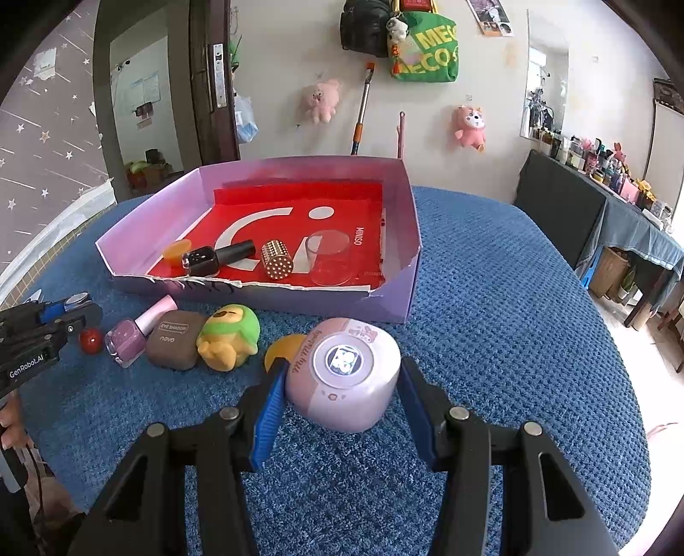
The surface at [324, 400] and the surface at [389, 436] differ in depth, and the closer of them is the surface at [324, 400].
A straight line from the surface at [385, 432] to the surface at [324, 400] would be 63 millimetres long.
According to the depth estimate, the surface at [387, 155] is 1246 millimetres from the camera.
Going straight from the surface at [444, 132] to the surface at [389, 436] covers 1453 millimetres.
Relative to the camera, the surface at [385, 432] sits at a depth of 135 millimetres.
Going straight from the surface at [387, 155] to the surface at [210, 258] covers 1298 millimetres.
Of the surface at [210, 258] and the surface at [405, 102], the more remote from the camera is the surface at [405, 102].
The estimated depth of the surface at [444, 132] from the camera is 1111 millimetres.
